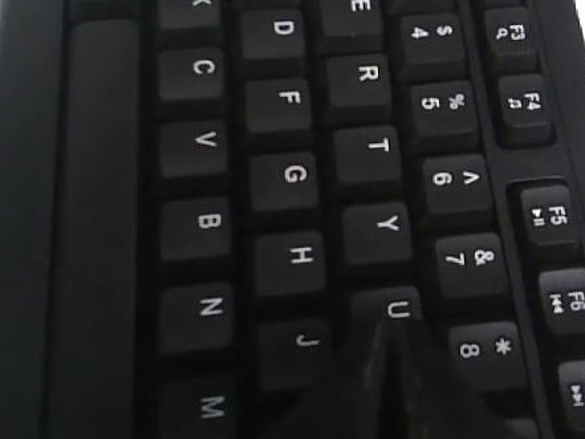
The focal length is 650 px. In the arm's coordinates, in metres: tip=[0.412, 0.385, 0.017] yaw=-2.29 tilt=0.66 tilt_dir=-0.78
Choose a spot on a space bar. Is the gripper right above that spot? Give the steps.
Space bar: at (92, 356)
Spot straight below the gripper: (386, 405)
Gap right in the image ≈ -0.057 m
Gap up in the image ≈ 0.009 m
Image right, in the arm's axes = (cos(yaw), sin(yaw)) = (cos(-2.29), sin(-2.29)) = (-0.659, -0.752)
Image up, in the arm's axes = (-sin(yaw), cos(yaw)) = (0.752, -0.659)
Move = gap right × image right + gap up × image up = -0.057 × (-0.659, -0.752) + 0.009 × (0.752, -0.659) = (0.044, 0.037) m
Goal = tip + move = (0.412, 0.385) + (0.044, 0.037) = (0.456, 0.422) m
Length of the move = √(0.044² + 0.037²) = 0.057 m
Lined up (within 0.02 m)? 0.057 ≥ 0.02, so no
